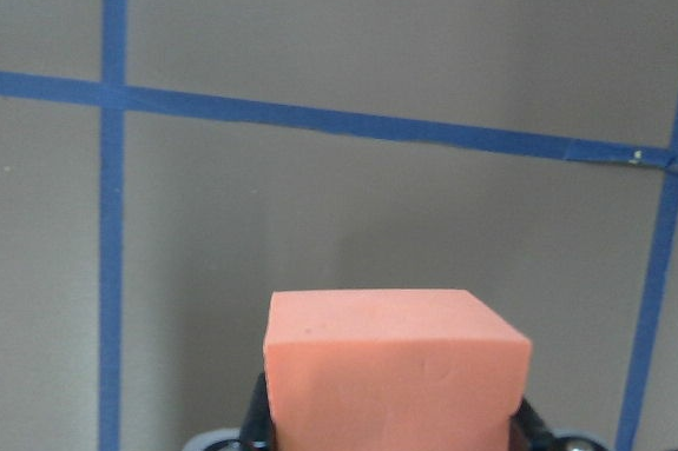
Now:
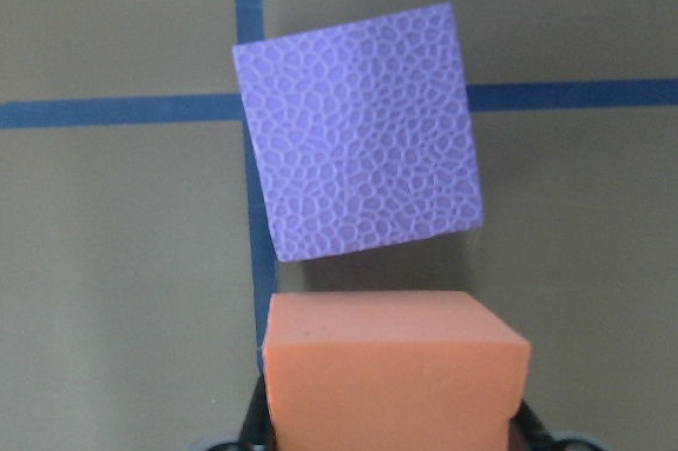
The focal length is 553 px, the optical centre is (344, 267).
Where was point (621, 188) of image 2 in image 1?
out of view
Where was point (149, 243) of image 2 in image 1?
out of view
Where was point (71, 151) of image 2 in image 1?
out of view
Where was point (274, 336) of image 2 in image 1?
moved
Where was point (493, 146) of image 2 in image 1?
out of view
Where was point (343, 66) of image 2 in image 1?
out of view
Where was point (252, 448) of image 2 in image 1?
on the gripper
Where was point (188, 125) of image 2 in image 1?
out of view
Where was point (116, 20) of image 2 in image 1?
out of view
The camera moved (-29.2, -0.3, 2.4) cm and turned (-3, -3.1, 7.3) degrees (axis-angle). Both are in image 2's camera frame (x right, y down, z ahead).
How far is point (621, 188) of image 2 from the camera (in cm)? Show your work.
In image 1: out of view, so can't triangulate
Depth ≈ 21.1 cm
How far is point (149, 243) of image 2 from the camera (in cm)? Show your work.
In image 1: out of view, so can't triangulate
Depth ≈ 21.6 cm
